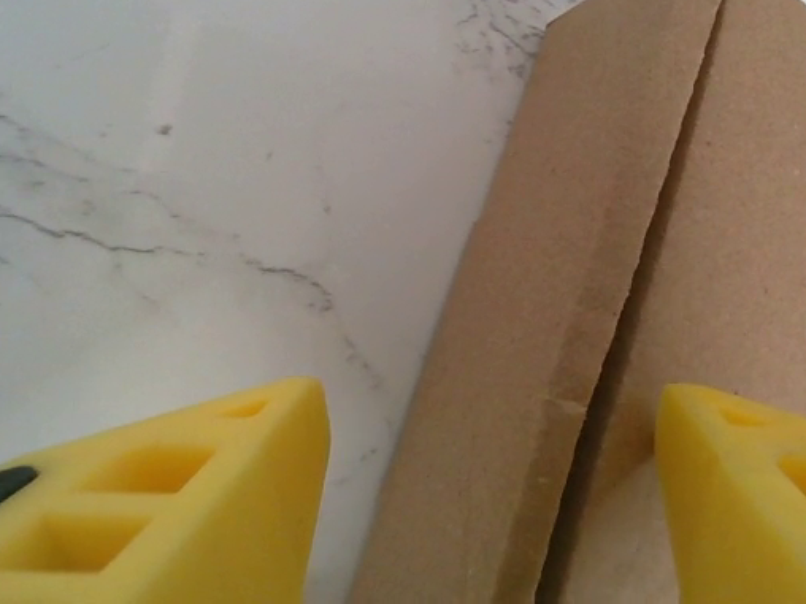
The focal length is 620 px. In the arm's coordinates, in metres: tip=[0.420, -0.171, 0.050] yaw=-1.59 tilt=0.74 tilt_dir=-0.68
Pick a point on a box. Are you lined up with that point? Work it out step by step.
Box: pixel (717, 183)
Spot straight below the gripper: (403, 369)
Gap right in the picture ~ 0.044 m
Gap up in the picture ~ 0.038 m
Picture right, in the arm's axes = (cos(yaw), sin(yaw)) = (cos(-1.59), sin(-1.59)) = (-0.019, -1.000)
Picture up, in the arm's axes = (-sin(yaw), cos(yaw)) = (1.000, -0.019)
Move = gap right * picture right + gap up * picture up = 0.044 * (-0.019, -1.000) + 0.038 * (1.000, -0.019) = (0.037, -0.045) m
Target = tip + move = (0.420, -0.171) + (0.037, -0.045) = (0.457, -0.216) m
Distance to move = sqrt(0.037**2 + (-0.045)**2) = 0.058 m
Lined up (within 0.02 m)? 0.058 >= 0.02, so no
